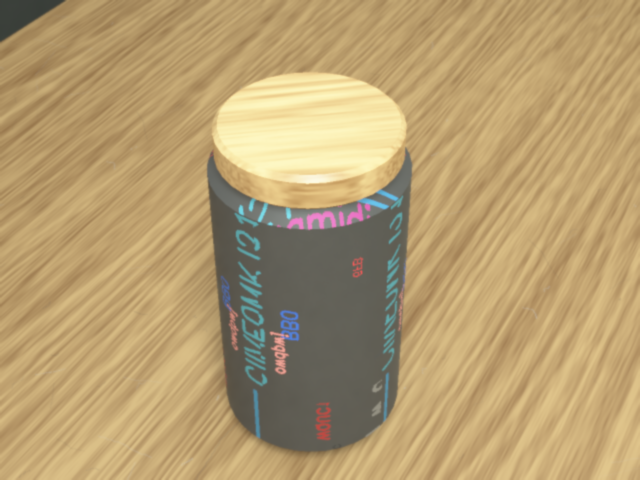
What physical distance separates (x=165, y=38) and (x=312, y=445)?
385mm

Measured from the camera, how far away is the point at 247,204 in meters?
0.38

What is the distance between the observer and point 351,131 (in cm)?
38.3

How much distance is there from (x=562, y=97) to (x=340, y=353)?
332 millimetres

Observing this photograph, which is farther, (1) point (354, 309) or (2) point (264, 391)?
(2) point (264, 391)

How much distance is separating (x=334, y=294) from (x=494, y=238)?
7.82 inches

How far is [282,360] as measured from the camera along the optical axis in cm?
41.7

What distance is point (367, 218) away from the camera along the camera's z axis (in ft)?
1.24

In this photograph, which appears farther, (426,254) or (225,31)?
(225,31)

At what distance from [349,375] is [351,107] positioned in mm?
109

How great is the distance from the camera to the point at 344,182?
1.198 ft

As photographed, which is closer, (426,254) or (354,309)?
(354,309)

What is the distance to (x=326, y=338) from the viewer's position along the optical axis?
1.337ft

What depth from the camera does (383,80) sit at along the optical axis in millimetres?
695

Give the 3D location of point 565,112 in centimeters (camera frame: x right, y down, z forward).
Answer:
(15.6, -8.1, 66.5)

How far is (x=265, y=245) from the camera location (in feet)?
1.25

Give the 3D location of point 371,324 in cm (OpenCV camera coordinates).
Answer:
(2.0, 3.3, 41.4)
